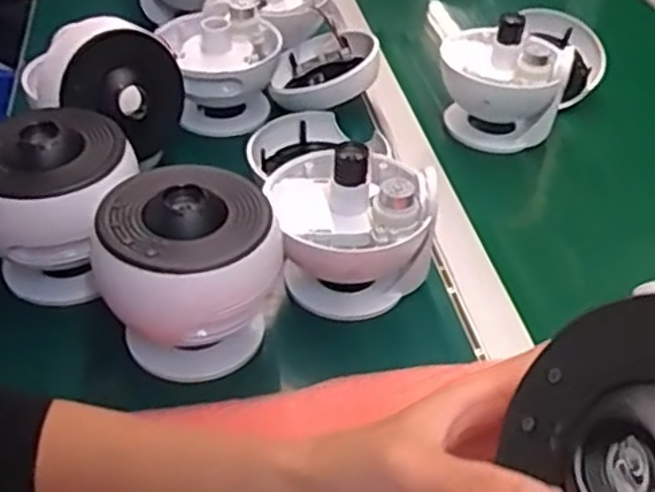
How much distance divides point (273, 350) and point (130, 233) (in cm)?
21.4

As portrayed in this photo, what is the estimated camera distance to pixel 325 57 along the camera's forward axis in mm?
793

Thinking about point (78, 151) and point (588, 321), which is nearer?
point (588, 321)

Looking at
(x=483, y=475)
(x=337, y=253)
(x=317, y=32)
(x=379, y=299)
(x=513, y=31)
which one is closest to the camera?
(x=483, y=475)

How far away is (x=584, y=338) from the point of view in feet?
0.799

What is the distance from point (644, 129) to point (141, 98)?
0.936 m

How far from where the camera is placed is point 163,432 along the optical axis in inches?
13.08

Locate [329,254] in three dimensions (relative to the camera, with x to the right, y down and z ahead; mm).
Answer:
(1, 6, 505)

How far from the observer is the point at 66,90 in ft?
1.919

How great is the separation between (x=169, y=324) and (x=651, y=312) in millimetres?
297

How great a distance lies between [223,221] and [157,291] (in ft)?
0.190

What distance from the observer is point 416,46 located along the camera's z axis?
3.786 feet

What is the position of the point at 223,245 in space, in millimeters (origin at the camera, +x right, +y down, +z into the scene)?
(-61, 0, 451)

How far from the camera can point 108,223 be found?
463 millimetres

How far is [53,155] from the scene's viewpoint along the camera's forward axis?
1.637 ft

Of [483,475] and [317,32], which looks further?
[317,32]

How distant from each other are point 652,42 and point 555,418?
1.130 metres

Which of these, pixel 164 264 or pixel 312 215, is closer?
pixel 164 264

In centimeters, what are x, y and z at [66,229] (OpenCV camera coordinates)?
(-16.6, -1.1, 49.3)

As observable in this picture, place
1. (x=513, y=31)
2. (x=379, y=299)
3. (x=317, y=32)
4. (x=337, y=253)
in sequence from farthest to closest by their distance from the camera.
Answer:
(x=317, y=32) > (x=513, y=31) > (x=379, y=299) > (x=337, y=253)

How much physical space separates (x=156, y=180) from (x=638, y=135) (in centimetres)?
101.0

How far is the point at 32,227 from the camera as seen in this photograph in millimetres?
490

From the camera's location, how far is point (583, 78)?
79.2cm
